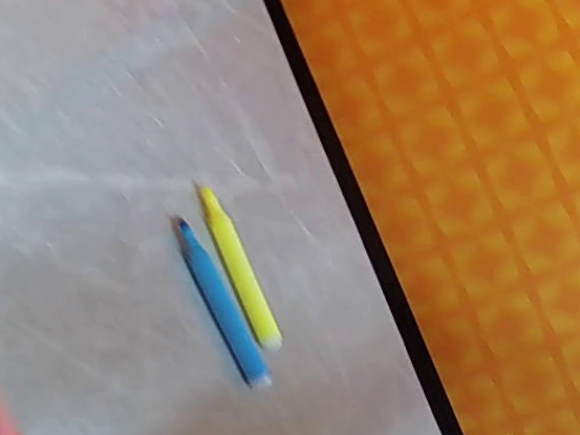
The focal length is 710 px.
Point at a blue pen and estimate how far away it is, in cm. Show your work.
Position in the image: (226, 311)
Opposite edges: (178, 218), (263, 385)
Size in pixels = √((263 - 178)² + (385 - 218)²) = 187 px
True size ≈ 12.4 cm
Depth = focal length · true size / size in pixels = 710 · 12.4 / 187 = 47.1 cm
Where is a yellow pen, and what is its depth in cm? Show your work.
Position in the image: (220, 225)
Opposite edges: (203, 187), (273, 347)
Size in pixels = √((273 - 203)² + (347 - 187)²) = 175 px
True size ≈ 12.3 cm
Depth = focal length · true size / size in pixels = 710 · 12.3 / 175 = 49.9 cm
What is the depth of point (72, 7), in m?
0.45
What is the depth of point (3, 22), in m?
0.38
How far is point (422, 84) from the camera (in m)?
0.79
